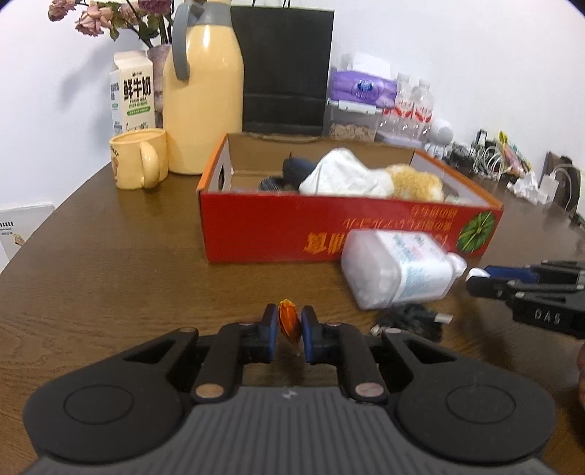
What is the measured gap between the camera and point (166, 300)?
0.198 m

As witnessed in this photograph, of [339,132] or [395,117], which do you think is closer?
[339,132]

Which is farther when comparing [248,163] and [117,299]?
[248,163]

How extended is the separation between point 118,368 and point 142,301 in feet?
0.495

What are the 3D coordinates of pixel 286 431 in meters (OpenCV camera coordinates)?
(-0.001, 0.038, 0.046)

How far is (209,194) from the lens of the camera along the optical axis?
0.196 meters

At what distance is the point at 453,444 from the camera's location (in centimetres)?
3.6

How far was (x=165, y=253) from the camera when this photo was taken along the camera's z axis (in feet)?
0.807

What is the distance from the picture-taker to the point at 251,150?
0.400 metres

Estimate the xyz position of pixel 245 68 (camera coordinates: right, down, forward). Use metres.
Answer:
(-0.091, -0.353, 0.462)

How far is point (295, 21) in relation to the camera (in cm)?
40.8

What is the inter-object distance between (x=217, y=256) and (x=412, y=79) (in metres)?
0.698

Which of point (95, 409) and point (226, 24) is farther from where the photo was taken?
point (226, 24)

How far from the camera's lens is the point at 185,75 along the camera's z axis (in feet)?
1.042

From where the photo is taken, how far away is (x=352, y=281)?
8.48 inches

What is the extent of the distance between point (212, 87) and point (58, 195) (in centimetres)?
67.5

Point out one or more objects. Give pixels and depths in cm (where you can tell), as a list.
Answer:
- small orange toy fish (289,323)
- red cardboard box (328,234): 23.1 cm
- yellow thermos (203,98): 35.5 cm
- white plastic jar (395,268): 18.3 cm

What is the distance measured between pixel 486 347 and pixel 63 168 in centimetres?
98.5
